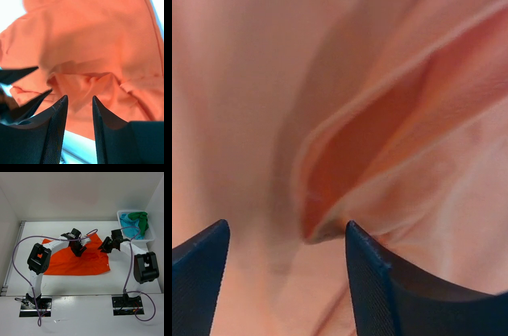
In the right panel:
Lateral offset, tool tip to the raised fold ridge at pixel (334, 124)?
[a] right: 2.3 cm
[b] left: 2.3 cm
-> a
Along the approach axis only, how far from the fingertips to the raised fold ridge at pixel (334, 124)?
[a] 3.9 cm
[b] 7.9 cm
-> a
